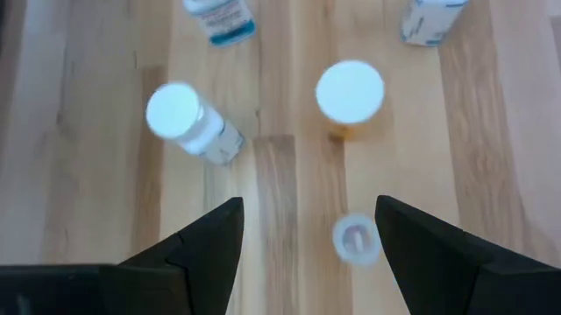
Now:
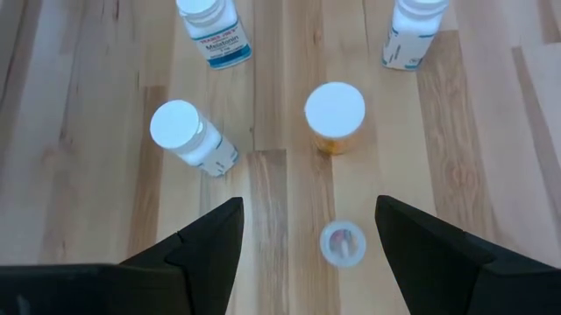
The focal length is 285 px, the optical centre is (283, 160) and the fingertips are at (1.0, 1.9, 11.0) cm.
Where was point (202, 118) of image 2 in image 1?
[202, 102]
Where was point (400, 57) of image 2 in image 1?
[422, 31]
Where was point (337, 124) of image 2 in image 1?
[353, 109]
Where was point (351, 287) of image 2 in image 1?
[366, 283]
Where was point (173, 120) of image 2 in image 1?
[172, 106]
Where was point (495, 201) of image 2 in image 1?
[524, 190]
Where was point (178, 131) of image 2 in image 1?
[177, 117]
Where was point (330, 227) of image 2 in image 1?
[343, 221]
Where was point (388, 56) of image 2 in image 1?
[409, 30]
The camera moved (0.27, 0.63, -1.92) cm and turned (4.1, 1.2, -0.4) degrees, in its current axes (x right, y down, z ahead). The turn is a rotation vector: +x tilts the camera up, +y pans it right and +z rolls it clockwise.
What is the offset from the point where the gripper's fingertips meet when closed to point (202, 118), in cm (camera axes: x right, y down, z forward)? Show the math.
In image 1: (202, 102)
Lens distortion: small
Corrected for the turn = (202, 102) rotated by (-4.1, -1.2, 0.4) degrees = (197, 122)
Shift in x = 197 - 202 = -5 px, too small to triangulate
Estimated depth: about 21.7 cm
Right of the camera = (x - centre x) * depth / focal length = (202 - 283) * 21.7 / 285 = -6.2 cm
Down from the camera = (y - centre y) * depth / focal length = (118 - 160) * 21.7 / 285 = -3.2 cm
From the fingertips = (right, down, depth) - fingertips = (-6.2, -3.2, 21.7) - (1.0, 1.9, 11.0) = (-7.2, -5.1, 10.7) cm
Would closing now pinch that exact spot? no
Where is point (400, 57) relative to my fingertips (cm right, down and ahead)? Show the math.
In image 1: (422, 31)
Lens distortion: small
Corrected for the turn = (422, 31) rotated by (-4.1, -1.2, 0.4) degrees = (412, 57)
Shift in x = 412 - 400 = 12 px
Pixels from centre = 412 - 283 = 129 px
Depth = (focal length * move right - pixels from centre * move ahead) / shift = (285 * 0.27 - 129 * (-1.92)) / 12 = (76.95 - (-247.68)) / 12 = 324.63 / 12 = 27.1 cm
Right of the camera = (x - centre x) * depth / focal length = (400 - 283) * 27.1 / 285 = 11.1 cm
Down from the camera = (y - centre y) * depth / focal length = (57 - 160) * 27.1 / 285 = -9.8 cm
From the fingertips = (right, down, depth) - fingertips = (11.1, -9.8, 27.1) - (1.0, 1.9, 11.0) = (10.1, -11.7, 16.1) cm
Would closing now pinch that exact spot? no
